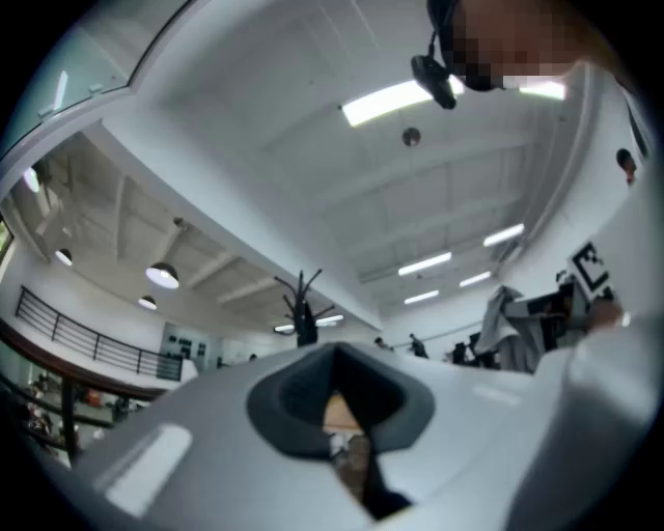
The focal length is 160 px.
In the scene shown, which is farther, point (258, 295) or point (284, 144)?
point (258, 295)

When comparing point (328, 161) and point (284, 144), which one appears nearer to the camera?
point (284, 144)

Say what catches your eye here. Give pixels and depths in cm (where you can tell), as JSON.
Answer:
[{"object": "garment", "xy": [508, 331]}, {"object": "rack", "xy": [303, 311], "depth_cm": 85.1}]

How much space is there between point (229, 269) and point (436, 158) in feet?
18.17

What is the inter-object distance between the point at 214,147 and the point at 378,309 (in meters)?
6.53

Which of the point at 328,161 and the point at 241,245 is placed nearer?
the point at 241,245

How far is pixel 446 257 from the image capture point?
3.08 m

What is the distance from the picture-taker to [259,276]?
456.5cm

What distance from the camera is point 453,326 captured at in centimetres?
462.2

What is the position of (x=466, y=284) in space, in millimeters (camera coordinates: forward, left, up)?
(4924, -5125, -733)

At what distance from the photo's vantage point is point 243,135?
1.53 meters

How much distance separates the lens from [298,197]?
2499 millimetres

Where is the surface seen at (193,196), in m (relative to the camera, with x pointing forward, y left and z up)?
(0.871, 1.029, 0.512)

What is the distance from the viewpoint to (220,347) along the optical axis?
18.043 feet

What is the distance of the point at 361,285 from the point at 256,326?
557.8 centimetres

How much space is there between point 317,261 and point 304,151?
1710 mm

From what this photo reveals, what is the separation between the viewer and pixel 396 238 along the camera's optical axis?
11.324 feet

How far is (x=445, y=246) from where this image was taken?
3.98m
